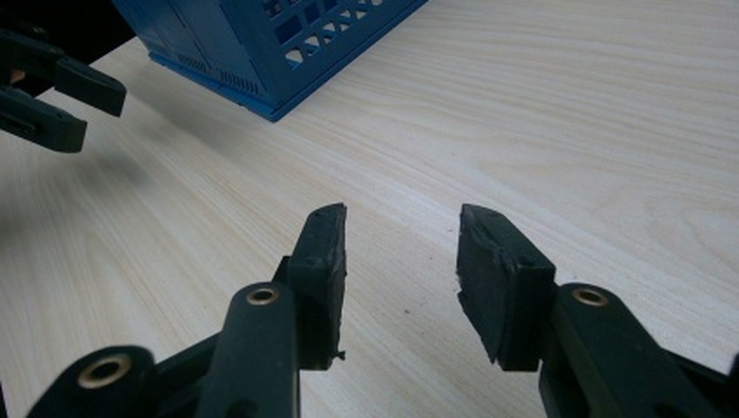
Q1. Depth-wise, the surface at (610, 126) or the surface at (239, 84): which comes first?
A1. The surface at (610, 126).

Q2. What's the length of the vector from the surface at (290, 223) to the surface at (159, 40)? (Unit: m)
A2. 0.266 meters.

Q3. Where along the depth axis is the surface at (705, 46), counting from the camera? (Unit: m)
A3. 0.210 meters.

Q4. By what amount is the surface at (159, 40) deeper than the surface at (588, 131)? (Unit: m)
A4. 0.157 meters.

Q5. Say the depth of the surface at (454, 291). (Unit: m)
A5. 0.159 meters.

Q6. how far apart the surface at (239, 84) and the surface at (454, 291)
(Unit: m)
A6. 0.227 meters.

